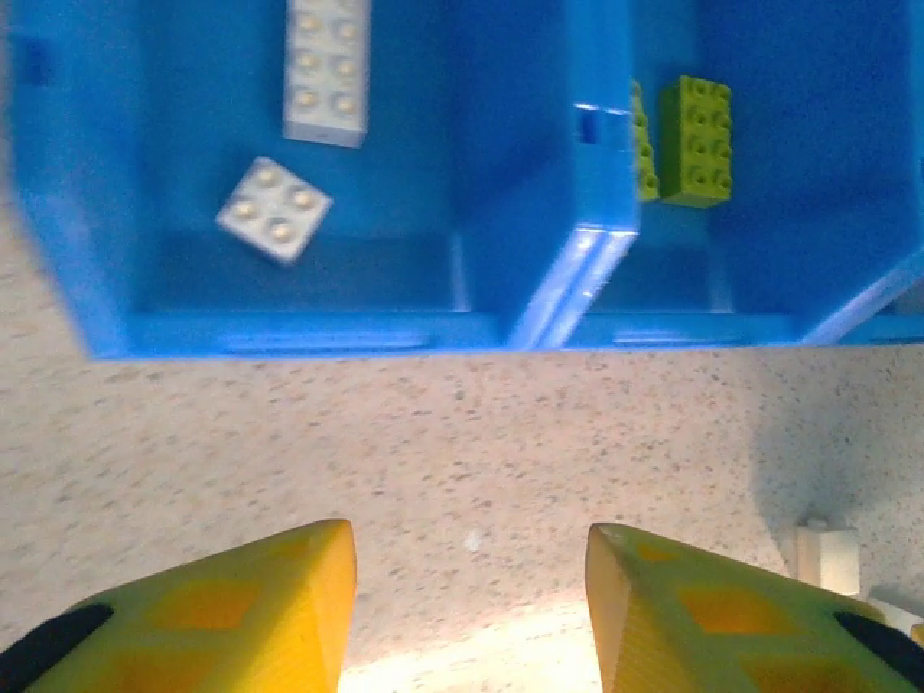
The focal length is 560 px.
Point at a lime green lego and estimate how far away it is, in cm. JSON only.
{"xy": [695, 104], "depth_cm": 29.3}
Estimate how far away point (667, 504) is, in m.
0.307
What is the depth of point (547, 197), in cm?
18.1
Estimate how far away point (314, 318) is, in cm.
19.6
